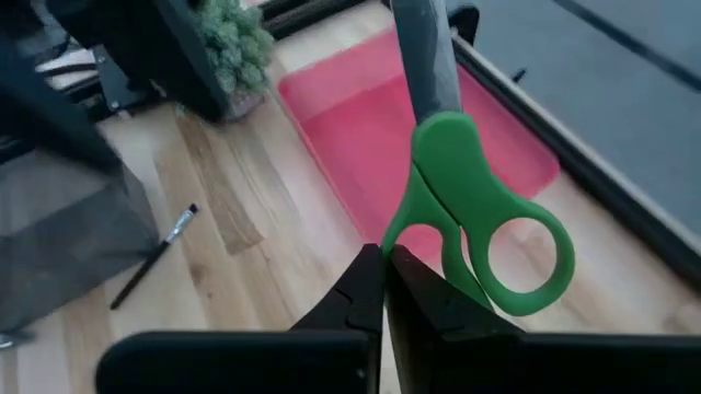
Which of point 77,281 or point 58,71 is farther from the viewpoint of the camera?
point 58,71

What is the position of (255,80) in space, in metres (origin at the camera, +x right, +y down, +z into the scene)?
(-0.104, -0.129, 0.387)

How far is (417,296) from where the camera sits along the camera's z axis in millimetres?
72

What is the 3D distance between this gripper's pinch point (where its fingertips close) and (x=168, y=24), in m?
0.115

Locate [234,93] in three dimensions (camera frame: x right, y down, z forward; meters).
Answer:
(-0.130, -0.117, 0.395)

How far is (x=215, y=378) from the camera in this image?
0.037 meters

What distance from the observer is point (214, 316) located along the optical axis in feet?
1.149

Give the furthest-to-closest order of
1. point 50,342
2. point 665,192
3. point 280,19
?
point 665,192, point 280,19, point 50,342

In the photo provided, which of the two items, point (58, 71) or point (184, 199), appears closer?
point (184, 199)

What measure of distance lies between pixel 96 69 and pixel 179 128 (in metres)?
0.200

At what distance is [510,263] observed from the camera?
347mm

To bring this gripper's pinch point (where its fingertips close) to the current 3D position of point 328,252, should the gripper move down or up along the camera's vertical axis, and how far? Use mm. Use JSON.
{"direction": "down", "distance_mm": 37}

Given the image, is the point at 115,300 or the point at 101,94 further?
the point at 101,94

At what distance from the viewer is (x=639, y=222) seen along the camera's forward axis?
340mm

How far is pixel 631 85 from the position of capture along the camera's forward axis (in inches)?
59.56

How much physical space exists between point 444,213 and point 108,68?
1.938 feet

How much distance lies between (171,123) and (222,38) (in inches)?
7.08

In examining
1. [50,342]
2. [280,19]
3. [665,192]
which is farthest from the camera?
[665,192]

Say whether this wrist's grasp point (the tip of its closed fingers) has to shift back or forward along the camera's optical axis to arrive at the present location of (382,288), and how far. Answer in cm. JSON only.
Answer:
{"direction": "back", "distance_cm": 3.2}

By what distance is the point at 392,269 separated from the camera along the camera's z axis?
90mm

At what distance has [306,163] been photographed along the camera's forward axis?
42.8 centimetres

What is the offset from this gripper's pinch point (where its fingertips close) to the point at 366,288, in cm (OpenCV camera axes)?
(-0.7, 0.0, -3.4)

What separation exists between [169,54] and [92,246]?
0.294m

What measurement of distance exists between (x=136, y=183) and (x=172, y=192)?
0.040m

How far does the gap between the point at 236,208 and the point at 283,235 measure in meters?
0.069

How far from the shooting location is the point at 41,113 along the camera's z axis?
98mm

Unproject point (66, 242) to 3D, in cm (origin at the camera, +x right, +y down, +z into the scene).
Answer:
(-26.5, 4.0, 32.8)
